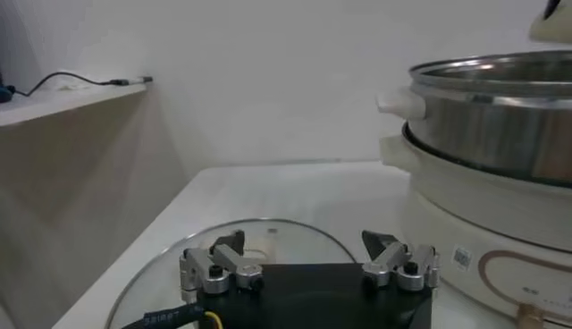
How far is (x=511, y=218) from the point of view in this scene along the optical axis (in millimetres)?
238

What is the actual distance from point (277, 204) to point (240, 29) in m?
0.360

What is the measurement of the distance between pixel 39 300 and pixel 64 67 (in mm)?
820

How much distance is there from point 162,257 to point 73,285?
0.781 m

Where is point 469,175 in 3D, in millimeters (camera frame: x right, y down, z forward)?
(156, 7, 252)

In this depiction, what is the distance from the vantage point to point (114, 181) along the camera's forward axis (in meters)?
0.767

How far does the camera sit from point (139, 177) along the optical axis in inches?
29.66

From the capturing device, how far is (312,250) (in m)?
0.392

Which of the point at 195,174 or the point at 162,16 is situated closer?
the point at 162,16

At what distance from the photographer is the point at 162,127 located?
0.695m

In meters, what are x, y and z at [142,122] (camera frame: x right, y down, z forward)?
(-0.348, -0.108, 0.695)

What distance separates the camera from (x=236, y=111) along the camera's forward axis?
0.662 meters

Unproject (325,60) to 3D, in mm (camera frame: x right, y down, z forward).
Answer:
(76, -218, 599)

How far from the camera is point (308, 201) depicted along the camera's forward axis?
52.4 cm

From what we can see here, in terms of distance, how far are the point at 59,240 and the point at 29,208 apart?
0.120 meters

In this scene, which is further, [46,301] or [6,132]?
[46,301]

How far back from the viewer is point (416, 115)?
0.294m

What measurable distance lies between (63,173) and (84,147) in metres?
0.113

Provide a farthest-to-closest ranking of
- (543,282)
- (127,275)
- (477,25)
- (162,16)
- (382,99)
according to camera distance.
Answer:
1. (162,16)
2. (477,25)
3. (127,275)
4. (382,99)
5. (543,282)

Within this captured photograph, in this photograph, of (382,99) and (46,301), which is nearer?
(382,99)

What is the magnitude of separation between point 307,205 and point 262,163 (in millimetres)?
227

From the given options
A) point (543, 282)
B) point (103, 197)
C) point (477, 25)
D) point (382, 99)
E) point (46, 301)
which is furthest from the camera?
point (46, 301)

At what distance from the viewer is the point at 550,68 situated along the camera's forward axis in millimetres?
390
